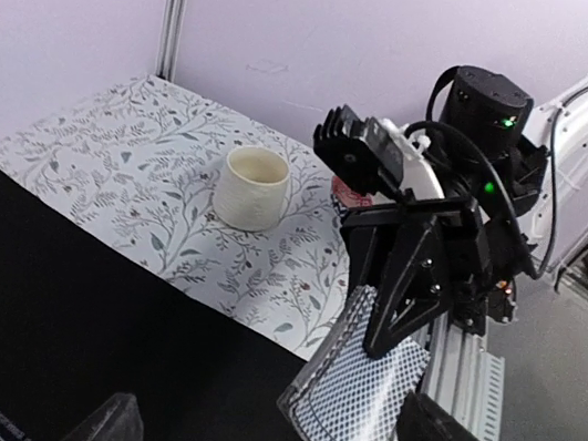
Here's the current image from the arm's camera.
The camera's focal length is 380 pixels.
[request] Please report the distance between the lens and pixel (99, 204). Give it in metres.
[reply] 0.475
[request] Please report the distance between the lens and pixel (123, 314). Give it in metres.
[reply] 0.376
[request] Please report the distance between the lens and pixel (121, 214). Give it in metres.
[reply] 0.475
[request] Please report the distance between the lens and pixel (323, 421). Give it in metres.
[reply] 0.147
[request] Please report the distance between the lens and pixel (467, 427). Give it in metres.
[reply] 0.400
